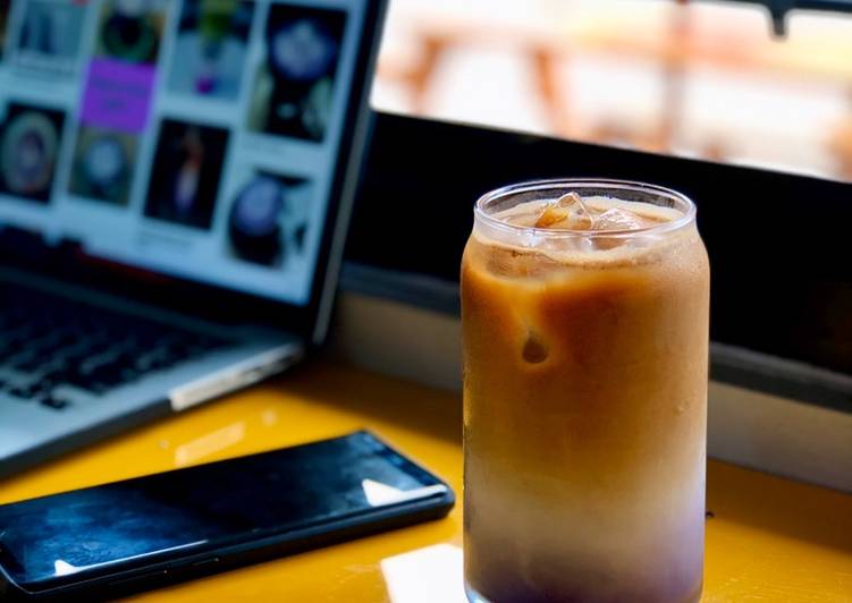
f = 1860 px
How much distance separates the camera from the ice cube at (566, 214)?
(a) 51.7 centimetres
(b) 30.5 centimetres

a

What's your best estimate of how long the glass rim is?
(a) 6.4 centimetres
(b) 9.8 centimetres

a

